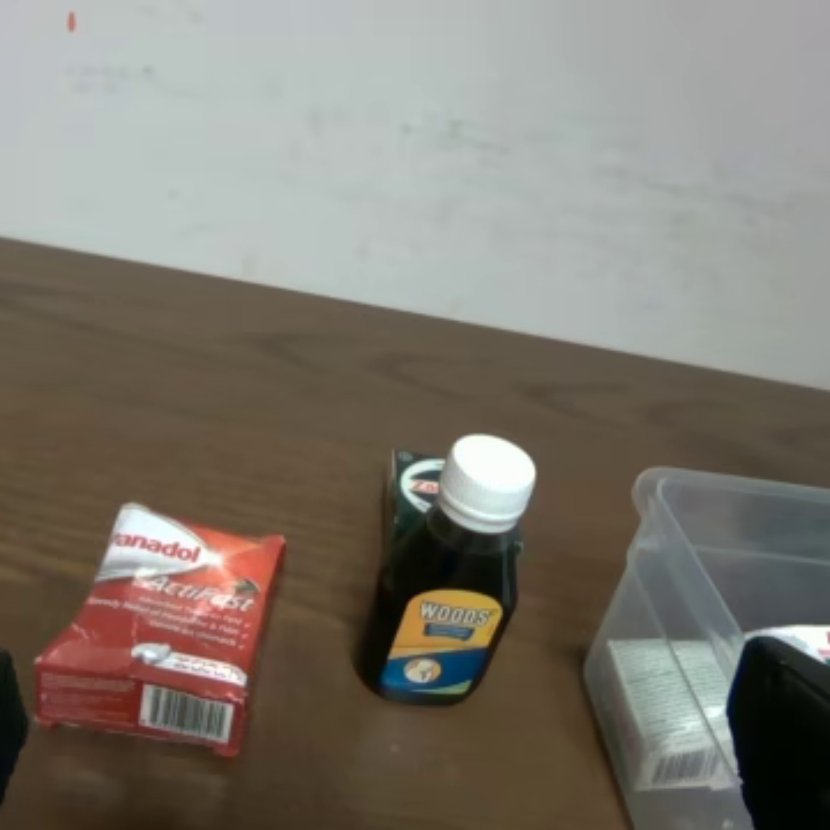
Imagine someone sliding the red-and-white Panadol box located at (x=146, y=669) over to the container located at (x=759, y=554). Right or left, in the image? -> right
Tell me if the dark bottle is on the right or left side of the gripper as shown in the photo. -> right
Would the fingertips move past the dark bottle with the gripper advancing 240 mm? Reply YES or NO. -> YES
